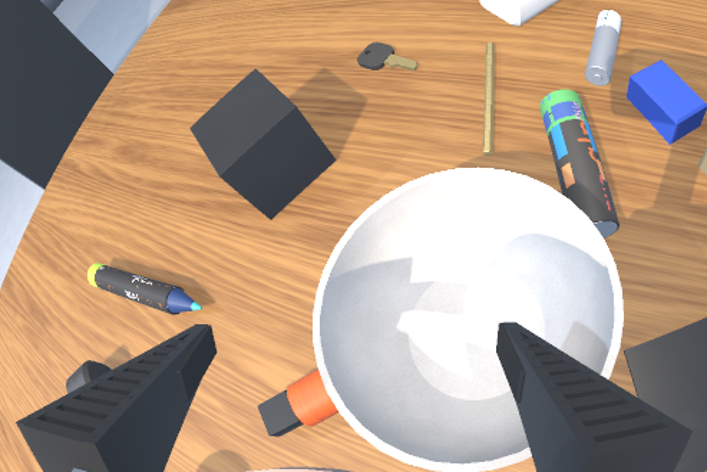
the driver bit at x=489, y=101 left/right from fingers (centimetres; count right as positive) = +6.6
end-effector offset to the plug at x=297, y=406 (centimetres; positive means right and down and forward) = -2.6, +4.3, +1.6
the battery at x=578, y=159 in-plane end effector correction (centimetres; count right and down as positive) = +9.3, -5.3
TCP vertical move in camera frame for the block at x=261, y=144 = up
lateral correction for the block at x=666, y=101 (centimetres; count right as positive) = +14.2
